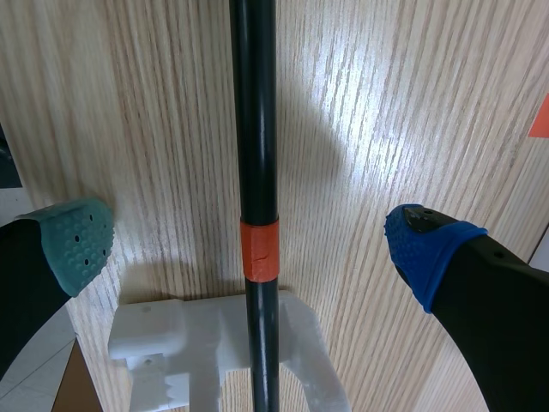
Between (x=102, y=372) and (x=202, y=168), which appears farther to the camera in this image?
(x=102, y=372)

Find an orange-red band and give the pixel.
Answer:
(259, 251)

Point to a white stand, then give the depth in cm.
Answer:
(215, 344), 13.4 cm

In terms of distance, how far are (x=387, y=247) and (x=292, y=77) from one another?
0.09 metres

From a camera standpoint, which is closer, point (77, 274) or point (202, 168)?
point (77, 274)

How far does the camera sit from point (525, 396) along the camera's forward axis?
0.06 metres

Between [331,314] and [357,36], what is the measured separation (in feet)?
0.42

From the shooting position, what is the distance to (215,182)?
122 mm

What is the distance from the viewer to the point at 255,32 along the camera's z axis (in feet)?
0.24

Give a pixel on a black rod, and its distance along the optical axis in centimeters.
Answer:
(256, 154), 8.5 centimeters

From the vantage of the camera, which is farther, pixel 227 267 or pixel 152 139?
pixel 227 267

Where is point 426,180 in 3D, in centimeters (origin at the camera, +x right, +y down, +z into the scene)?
(6.3, -1.0, 14.3)

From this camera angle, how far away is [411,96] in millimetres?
122

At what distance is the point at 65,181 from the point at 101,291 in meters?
0.05

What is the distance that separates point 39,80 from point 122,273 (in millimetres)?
74

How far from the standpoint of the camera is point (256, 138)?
83mm

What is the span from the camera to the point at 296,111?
0.379 feet

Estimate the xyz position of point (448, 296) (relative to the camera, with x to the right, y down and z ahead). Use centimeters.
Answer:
(4.3, 2.4, 8.5)

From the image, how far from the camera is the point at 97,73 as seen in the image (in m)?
0.10

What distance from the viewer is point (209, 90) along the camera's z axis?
4.17 inches
